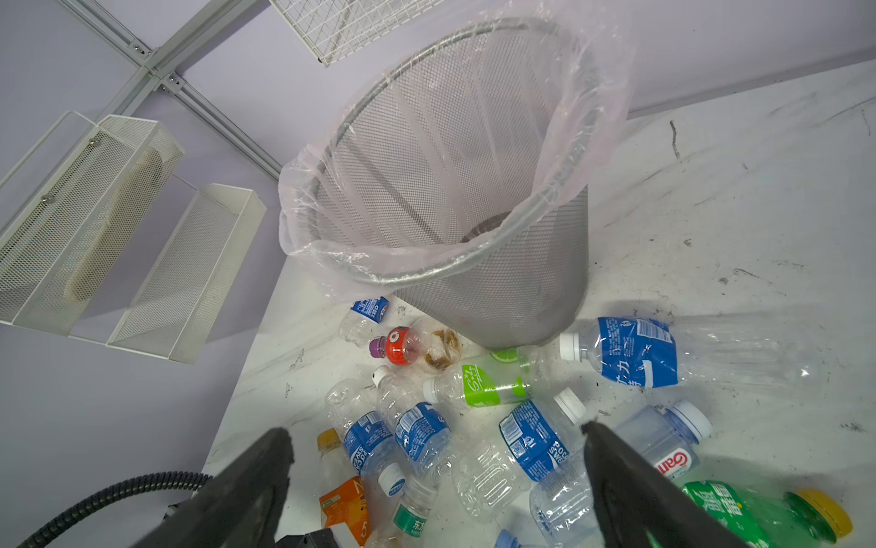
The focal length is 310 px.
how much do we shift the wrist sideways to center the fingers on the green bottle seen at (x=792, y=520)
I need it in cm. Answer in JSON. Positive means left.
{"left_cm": -28.1}
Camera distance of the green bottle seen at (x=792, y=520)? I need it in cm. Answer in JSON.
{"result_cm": 23.9}
